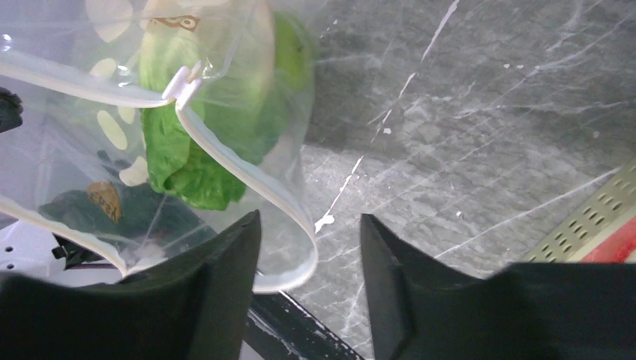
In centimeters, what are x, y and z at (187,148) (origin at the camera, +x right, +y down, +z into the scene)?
(-9.0, -2.0, 21.4)

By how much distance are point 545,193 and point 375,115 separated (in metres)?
0.176

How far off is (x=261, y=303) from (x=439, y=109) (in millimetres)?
347

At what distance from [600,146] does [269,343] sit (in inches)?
17.73

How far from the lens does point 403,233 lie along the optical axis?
0.358 m

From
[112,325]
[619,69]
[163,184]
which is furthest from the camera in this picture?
[619,69]

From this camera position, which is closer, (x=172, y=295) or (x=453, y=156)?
(x=172, y=295)

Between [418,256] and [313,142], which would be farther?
[313,142]

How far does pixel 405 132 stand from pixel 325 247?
16.9cm

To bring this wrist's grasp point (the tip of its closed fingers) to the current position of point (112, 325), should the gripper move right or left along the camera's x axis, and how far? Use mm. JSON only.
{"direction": "left", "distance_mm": 26}

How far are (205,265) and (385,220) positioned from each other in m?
0.298

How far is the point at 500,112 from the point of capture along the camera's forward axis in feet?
0.978

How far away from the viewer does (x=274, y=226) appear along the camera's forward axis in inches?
16.81

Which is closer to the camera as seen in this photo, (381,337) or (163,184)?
(381,337)

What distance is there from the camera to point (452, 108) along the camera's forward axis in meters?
0.314

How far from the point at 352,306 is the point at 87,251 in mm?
330

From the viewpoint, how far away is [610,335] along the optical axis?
0.098ft

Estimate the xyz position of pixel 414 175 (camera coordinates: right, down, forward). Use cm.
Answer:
(9.5, -0.4, 34.1)

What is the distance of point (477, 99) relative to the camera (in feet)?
0.997

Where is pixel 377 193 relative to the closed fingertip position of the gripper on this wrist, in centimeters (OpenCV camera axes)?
(6.5, -0.2, 21.2)

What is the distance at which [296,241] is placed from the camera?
1.372 feet

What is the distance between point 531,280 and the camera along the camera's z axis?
3.3 centimetres

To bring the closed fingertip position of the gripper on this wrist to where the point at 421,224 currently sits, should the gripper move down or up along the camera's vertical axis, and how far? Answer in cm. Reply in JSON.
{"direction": "down", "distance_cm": 3.1}

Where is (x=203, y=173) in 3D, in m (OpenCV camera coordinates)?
(-0.085, -0.003, 0.230)

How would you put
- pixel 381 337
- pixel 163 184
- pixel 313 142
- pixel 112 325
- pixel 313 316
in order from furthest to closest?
pixel 313 316
pixel 313 142
pixel 163 184
pixel 381 337
pixel 112 325

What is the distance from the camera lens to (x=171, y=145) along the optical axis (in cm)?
21.1

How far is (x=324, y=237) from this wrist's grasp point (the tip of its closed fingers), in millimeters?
256
